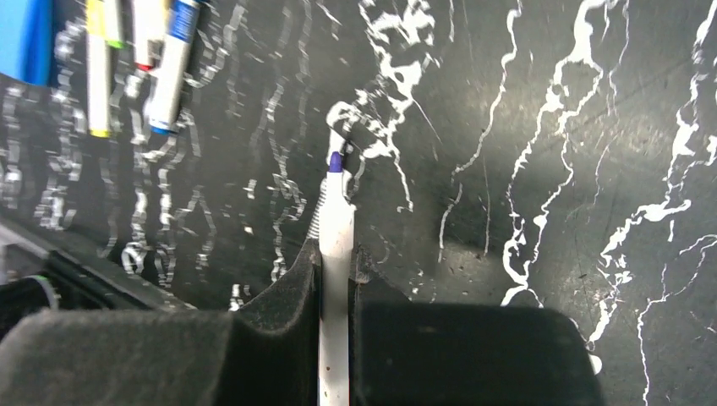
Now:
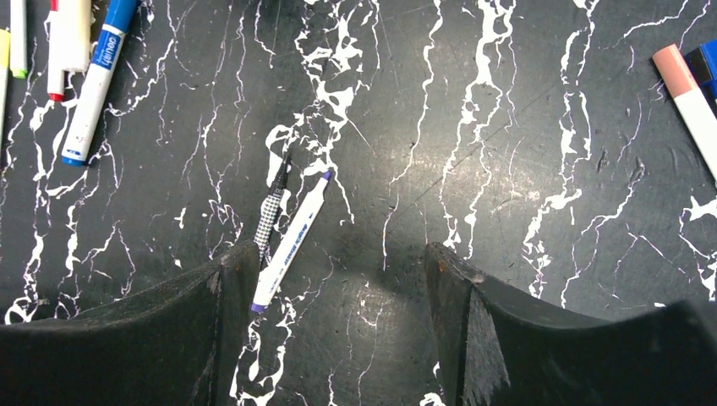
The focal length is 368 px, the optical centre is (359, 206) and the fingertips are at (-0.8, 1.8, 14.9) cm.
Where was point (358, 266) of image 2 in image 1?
[412, 255]
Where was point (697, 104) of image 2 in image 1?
out of view
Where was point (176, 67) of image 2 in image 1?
[246, 38]
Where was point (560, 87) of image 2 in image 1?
[687, 67]
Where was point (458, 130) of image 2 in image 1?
[539, 118]
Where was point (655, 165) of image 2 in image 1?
out of view
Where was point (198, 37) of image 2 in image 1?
[263, 4]
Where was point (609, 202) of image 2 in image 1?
out of view
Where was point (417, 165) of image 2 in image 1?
[485, 155]
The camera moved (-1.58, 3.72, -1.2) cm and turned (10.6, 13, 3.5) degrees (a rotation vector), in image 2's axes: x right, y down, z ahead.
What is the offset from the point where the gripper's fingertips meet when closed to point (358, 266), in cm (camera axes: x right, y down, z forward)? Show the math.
Match in image 1: (412, 255)
Lens distortion: small
Corrected for the turn = (412, 255) rotated by (-10.6, -13, -3.5) degrees = (333, 326)
Disparity in y = 326 - 266 = 60 px
Pixels from centre = 326 - 206 = 120 px
Depth = (focal length × move down - pixels from centre × move ahead) / disparity = (368 × 3.72 - 120 × (-1.2)) / 60 = (1368.96 - (-144)) / 60 = 1512.96 / 60 = 25.2 cm
Right of the camera = (x - centre x) × depth / focal length = (358 - 359) × 25.2 / 368 = -0.1 cm
Down from the camera = (y - centre y) × depth / focal length = (266 - 206) × 25.2 / 368 = 4.1 cm
Offset = (right, down, depth) - fingertips = (-0.1, 4.1, 25.2) - (-0.8, 1.8, 14.9) = (0.7, 2.3, 10.3) cm
If I closed now, would that point be between the fingertips? no
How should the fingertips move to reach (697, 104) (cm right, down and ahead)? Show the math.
Match in image 1: out of view, so can't triangulate
Depth by eye ≈ 21.6 cm
Right of the camera ≈ 20.1 cm
Down from the camera ≈ -6.1 cm
Offset = (right, down, depth) - fingertips = (20.1, -6.1, 21.6) - (-0.8, 1.8, 14.9) = (20.9, -7.9, 6.7) cm
If I closed now, would that point be between the fingertips? no
